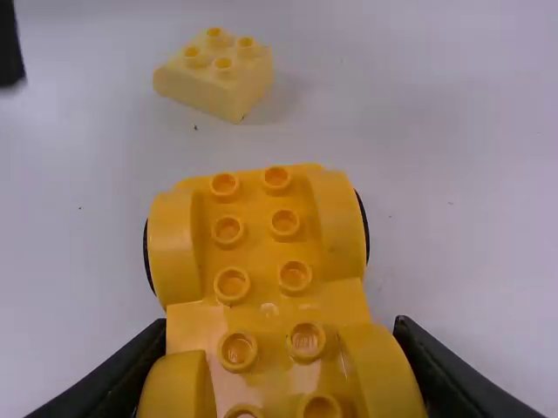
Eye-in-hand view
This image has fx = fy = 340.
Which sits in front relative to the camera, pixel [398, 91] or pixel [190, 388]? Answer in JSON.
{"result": "pixel [190, 388]"}
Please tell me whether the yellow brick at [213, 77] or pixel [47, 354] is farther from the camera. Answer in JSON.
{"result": "yellow brick at [213, 77]"}
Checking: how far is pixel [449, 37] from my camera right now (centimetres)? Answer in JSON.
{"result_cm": 18.4}
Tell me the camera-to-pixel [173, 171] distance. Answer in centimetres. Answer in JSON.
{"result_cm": 14.0}
